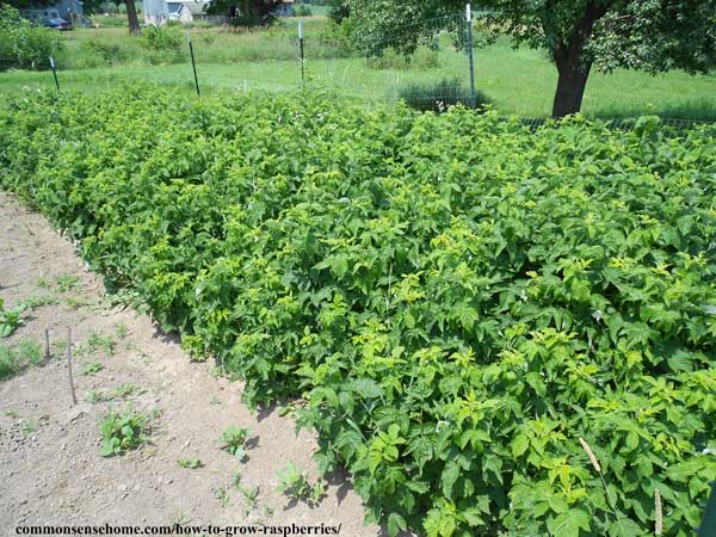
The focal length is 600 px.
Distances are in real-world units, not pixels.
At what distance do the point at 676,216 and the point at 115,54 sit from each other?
28.7m

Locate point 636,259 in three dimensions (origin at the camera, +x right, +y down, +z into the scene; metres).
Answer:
(1.36, -0.04, 2.95)

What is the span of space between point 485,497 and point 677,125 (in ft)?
27.9

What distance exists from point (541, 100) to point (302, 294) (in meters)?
11.4

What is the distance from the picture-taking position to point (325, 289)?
3338 millimetres

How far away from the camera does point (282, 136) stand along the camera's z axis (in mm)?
5191

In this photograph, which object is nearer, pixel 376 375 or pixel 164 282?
pixel 376 375

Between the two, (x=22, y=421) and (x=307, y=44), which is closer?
(x=22, y=421)

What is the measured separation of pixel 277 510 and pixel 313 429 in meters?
0.42

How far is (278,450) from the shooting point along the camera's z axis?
326cm

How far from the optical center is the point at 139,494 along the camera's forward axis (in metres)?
3.10

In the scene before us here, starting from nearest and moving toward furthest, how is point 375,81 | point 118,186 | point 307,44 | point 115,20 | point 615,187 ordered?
point 615,187
point 118,186
point 375,81
point 307,44
point 115,20

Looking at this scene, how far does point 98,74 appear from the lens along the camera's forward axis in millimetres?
21922

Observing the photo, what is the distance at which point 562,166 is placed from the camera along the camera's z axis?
4059 mm

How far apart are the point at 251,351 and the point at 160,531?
962mm

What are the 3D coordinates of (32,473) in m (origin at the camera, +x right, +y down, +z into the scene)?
(-1.74, 1.10, 3.24)

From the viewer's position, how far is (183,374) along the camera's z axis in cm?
399

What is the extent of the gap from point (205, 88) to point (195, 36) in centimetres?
1897

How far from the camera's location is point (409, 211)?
12.4ft

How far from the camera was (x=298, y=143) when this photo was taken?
4.95 meters

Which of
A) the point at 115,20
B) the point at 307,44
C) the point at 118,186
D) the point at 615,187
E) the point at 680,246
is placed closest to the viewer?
the point at 680,246

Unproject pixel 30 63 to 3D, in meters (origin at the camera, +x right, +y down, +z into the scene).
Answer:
(-13.37, -8.35, 24.66)

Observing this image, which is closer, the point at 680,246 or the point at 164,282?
the point at 680,246
